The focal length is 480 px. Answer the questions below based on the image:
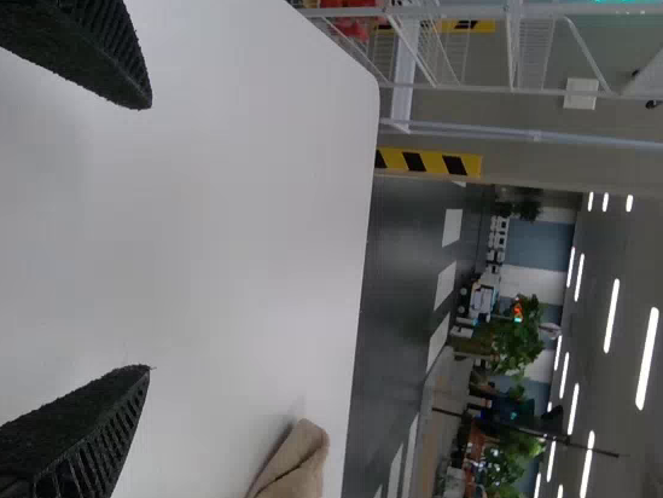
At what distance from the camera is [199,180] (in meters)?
0.302

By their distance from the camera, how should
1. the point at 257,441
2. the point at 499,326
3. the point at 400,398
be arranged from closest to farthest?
the point at 257,441 < the point at 400,398 < the point at 499,326

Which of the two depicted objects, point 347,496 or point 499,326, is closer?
point 347,496

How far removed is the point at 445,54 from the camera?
6.888 feet

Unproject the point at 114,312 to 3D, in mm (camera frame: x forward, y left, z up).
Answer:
(252, 114, -33)

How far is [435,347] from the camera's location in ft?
24.077

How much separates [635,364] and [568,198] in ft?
18.700

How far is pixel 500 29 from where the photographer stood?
1.993 metres

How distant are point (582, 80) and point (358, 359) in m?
2.462

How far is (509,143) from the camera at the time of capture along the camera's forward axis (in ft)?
6.617

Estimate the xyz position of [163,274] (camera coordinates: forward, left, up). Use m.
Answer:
(0.283, 0.099, -0.015)

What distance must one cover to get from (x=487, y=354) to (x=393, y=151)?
7.408m

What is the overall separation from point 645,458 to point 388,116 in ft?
17.176

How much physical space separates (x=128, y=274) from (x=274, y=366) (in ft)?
0.684

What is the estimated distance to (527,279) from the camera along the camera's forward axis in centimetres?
1105.9

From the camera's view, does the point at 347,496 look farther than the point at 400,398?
No

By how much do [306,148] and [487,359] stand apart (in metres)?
9.091

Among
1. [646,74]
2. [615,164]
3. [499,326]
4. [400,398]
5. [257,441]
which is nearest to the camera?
[257,441]

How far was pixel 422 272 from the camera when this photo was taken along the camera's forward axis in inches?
218.85

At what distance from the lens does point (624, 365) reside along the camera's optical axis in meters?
6.409

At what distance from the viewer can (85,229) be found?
227 mm

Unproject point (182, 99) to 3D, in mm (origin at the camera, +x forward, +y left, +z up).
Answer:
(276, 86, 87)
